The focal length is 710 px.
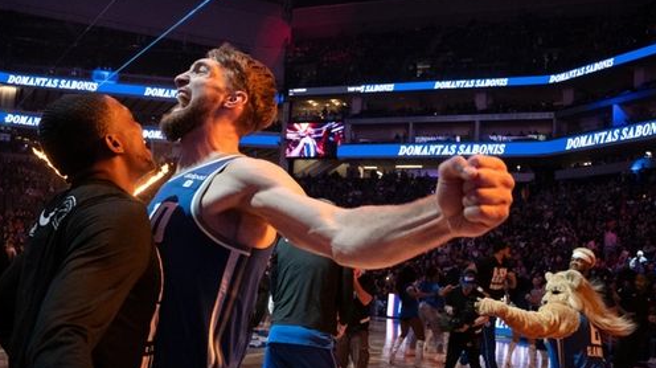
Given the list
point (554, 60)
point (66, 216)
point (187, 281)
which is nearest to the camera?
point (66, 216)

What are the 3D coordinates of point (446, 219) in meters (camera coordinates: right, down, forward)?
(0.25, 0.07, 1.52)

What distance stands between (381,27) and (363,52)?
2079mm

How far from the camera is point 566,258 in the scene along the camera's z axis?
73.0 feet

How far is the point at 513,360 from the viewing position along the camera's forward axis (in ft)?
45.9

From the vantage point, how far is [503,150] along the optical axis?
3542 centimetres

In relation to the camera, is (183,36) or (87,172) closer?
(87,172)

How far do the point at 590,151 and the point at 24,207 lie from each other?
26543 millimetres

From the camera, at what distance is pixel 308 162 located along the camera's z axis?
1630 inches

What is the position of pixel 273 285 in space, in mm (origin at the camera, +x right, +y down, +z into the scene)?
(-408, 749, 5204)

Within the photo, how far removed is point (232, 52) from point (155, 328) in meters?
0.94

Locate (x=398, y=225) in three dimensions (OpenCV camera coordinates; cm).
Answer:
(16, 9, 159)

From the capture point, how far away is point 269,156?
4245 cm

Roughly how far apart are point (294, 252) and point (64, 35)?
122 feet

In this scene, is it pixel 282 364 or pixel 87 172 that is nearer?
pixel 87 172

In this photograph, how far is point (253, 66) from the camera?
2.28 meters

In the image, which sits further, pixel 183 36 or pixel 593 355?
pixel 183 36

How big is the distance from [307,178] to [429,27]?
11.2 m

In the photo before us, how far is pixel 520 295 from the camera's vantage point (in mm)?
17315

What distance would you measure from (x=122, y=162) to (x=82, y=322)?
57 cm

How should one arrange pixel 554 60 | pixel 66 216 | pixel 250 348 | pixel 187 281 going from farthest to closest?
pixel 554 60 > pixel 250 348 > pixel 187 281 > pixel 66 216

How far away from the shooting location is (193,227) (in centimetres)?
185

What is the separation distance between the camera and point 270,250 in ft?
6.74
